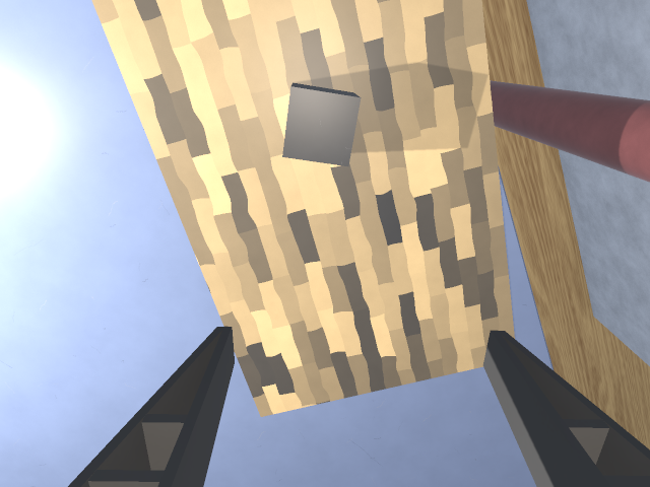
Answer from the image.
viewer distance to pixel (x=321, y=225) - 0.467 metres
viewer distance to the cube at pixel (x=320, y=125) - 0.371 metres
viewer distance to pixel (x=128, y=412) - 0.554 metres
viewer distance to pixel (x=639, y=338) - 1.097 metres
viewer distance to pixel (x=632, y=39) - 0.719 metres
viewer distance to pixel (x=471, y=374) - 0.553 metres
